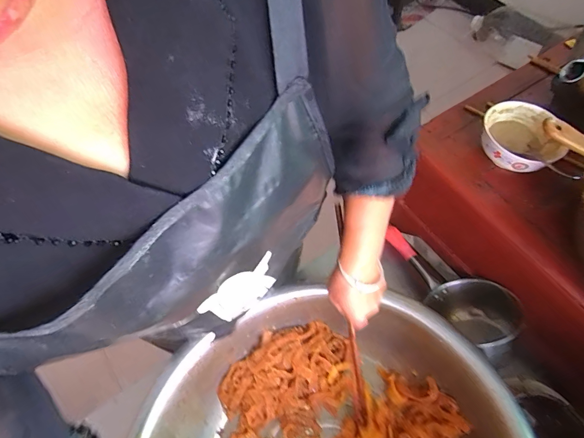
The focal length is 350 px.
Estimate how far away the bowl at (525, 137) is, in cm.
59.9
